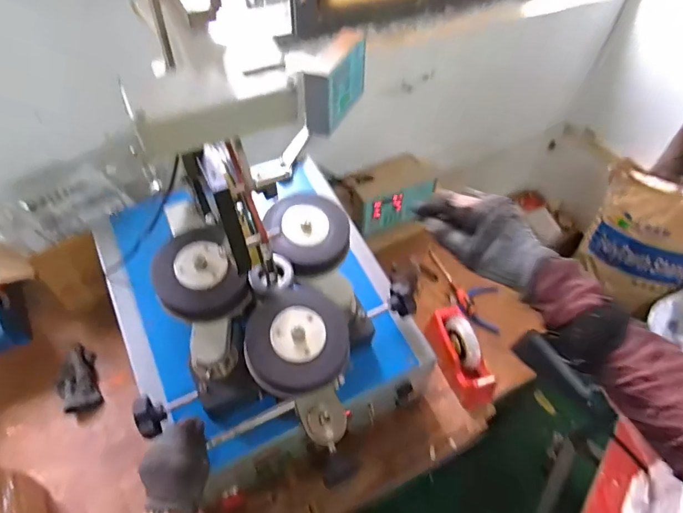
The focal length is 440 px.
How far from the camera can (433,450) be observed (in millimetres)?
868

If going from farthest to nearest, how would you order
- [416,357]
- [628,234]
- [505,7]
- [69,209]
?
[628,234]
[505,7]
[69,209]
[416,357]

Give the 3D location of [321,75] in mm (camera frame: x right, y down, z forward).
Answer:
(-41, -373, 902)

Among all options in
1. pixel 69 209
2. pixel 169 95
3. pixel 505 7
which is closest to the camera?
pixel 169 95

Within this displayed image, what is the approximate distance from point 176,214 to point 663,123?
1.568 meters

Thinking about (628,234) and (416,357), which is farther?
(628,234)

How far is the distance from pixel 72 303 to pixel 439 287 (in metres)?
0.889

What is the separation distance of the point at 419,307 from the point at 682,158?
1067mm

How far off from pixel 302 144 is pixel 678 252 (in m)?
1.300

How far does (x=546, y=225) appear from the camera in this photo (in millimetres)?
1838

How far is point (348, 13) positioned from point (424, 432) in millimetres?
1016

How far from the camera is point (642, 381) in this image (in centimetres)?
33.3

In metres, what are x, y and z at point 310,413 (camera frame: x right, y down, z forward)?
(-0.043, 0.221, 0.614)

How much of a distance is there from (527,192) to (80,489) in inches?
75.13

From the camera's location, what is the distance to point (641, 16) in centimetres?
138.7

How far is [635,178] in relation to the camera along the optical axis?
4.613 feet

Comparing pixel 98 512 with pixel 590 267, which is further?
pixel 590 267

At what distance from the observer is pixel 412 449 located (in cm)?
86.2

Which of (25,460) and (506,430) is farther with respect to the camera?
(506,430)

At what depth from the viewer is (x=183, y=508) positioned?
51.8 cm

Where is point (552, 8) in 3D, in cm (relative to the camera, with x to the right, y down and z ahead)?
(63.2, -74.4, 130.7)

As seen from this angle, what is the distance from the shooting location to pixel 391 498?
146.9cm

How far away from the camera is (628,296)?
59.58 inches
